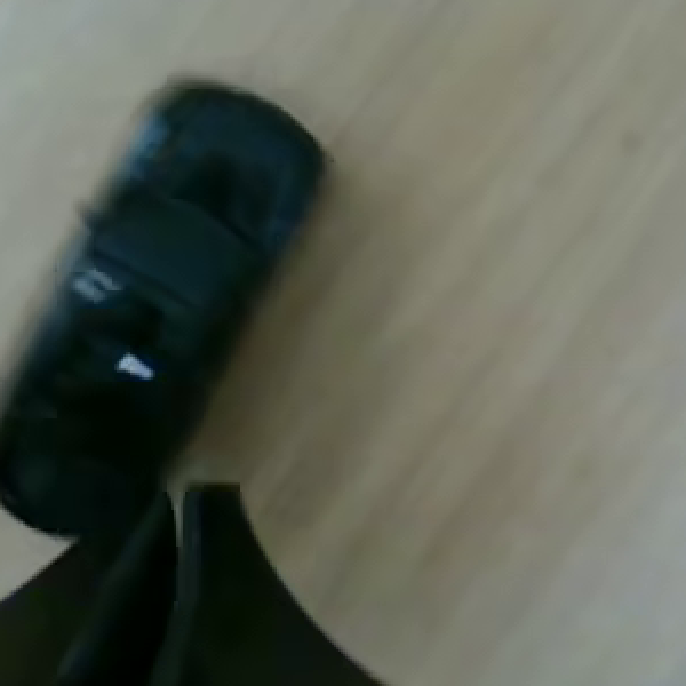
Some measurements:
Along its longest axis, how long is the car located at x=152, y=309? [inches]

approx. 2.7 inches

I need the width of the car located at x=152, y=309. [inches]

approx. 1.1 inches

